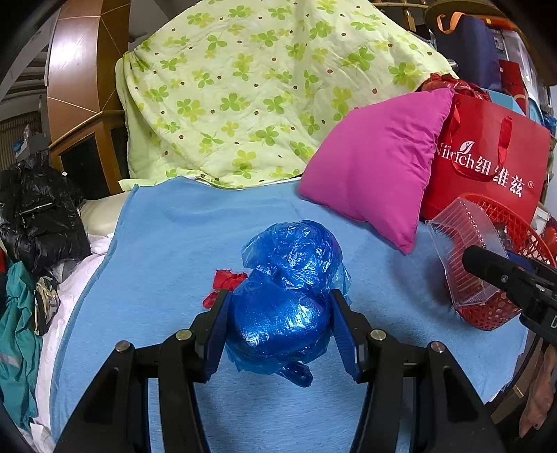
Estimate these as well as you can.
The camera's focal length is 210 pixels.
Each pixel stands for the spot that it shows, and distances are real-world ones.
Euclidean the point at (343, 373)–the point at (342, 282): 5.7 in.
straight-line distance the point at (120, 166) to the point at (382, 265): 43.0 in.
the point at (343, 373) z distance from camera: 7.8 in.
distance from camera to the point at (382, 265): 13.3 in.
